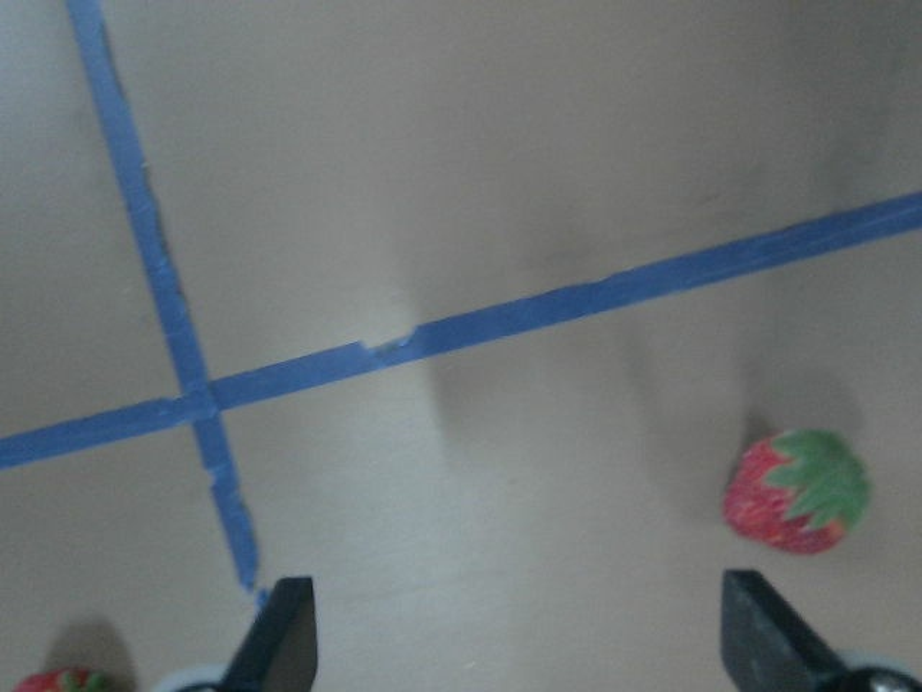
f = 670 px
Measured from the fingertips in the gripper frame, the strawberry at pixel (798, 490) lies 7.3 cm to the right, 2.0 cm up and 1.2 cm forward.
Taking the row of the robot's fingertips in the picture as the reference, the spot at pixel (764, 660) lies below it.
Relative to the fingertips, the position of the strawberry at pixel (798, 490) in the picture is higher.
